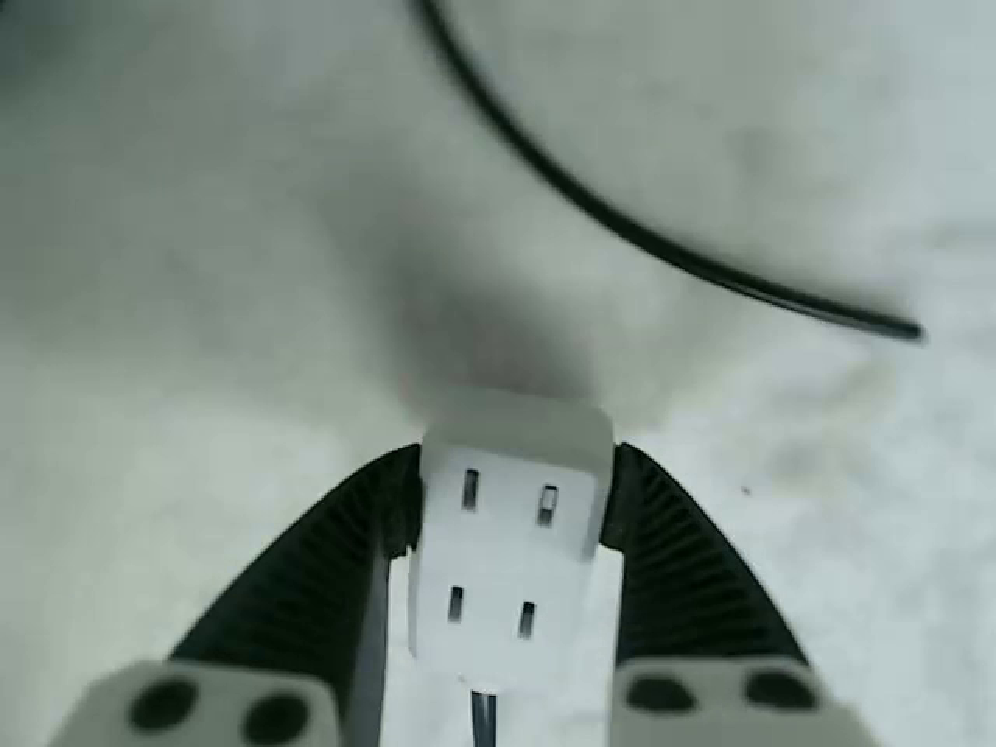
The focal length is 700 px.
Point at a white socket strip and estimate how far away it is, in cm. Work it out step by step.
Pixel: (506, 568)
Opposite edges: (413, 557), (589, 583)
Size in the image = √((589 − 413)² + (583 − 557)²) = 178 px
Physical size ≈ 3.2 cm
Depth = focal length × physical size / size in the image = 700 × 3.2 / 178 = 12.6 cm
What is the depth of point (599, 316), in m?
0.135
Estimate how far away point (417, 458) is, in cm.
12.4
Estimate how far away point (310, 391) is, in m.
0.138
